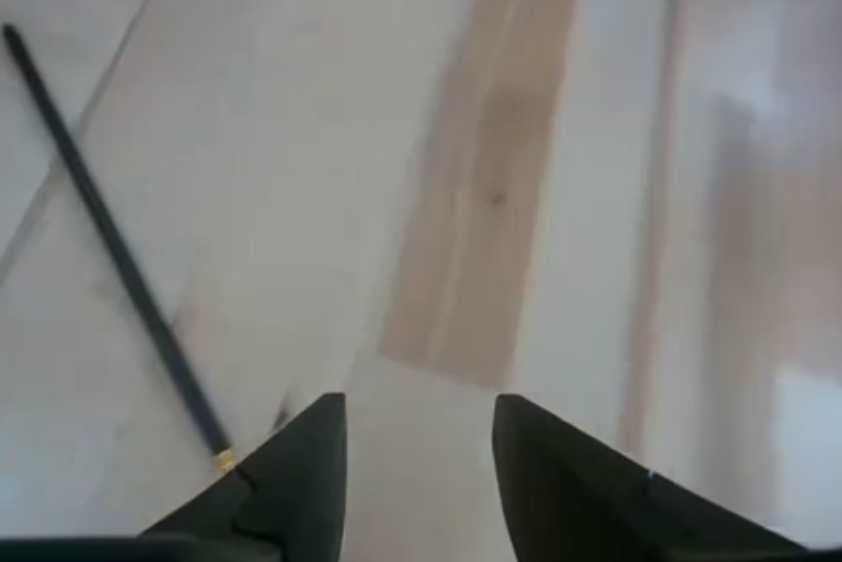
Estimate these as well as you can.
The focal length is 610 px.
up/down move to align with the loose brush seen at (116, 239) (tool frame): 0.8 inches up
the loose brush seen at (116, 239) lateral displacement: 3.0 inches left
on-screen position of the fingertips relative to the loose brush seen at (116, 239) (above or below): below
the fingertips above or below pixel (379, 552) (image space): above
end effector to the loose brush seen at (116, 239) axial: 2.1 inches
